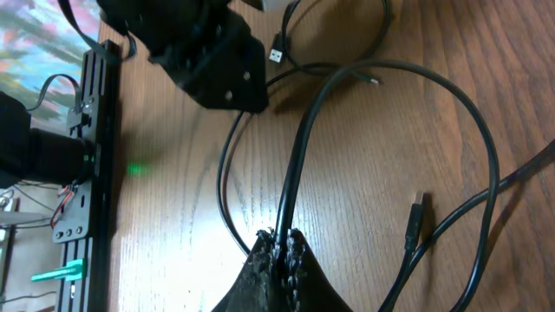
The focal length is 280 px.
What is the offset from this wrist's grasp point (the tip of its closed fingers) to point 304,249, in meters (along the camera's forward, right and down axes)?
(-0.012, 0.009, -0.007)

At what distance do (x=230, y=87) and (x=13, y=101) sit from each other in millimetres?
247

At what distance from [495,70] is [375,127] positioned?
3.96 inches

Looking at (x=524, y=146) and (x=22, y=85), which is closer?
(x=524, y=146)

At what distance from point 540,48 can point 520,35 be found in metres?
0.017

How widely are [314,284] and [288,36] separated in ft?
0.983

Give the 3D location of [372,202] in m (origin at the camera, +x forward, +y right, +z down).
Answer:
(0.235, 0.082, 0.040)

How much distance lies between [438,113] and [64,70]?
124.4 centimetres

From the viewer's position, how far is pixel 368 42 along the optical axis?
274 mm

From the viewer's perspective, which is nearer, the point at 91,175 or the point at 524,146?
the point at 524,146

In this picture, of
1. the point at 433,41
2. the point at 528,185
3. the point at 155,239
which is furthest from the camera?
the point at 155,239

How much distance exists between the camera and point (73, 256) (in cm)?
34.5

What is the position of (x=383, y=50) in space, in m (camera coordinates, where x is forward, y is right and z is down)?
(0.265, 0.103, -0.099)

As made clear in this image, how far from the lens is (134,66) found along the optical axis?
1.401 ft

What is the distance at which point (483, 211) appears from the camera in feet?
0.661

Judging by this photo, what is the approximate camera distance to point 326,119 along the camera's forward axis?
0.272 meters

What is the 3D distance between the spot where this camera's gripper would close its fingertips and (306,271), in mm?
25

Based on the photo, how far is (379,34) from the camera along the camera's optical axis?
269 millimetres

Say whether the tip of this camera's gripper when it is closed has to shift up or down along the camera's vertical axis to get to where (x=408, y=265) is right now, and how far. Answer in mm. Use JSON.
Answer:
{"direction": "down", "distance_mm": 48}

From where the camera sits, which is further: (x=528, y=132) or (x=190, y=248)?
(x=190, y=248)

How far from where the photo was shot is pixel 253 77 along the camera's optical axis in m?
0.234

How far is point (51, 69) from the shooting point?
1015mm

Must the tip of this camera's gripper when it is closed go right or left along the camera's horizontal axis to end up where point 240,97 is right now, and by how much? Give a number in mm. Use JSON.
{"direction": "left", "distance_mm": 30}

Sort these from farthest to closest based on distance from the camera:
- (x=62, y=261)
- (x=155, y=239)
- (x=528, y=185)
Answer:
(x=62, y=261) → (x=155, y=239) → (x=528, y=185)

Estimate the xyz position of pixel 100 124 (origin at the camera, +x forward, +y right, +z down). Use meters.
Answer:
(0.388, -0.243, -0.042)

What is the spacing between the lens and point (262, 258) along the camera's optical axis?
0.258 feet
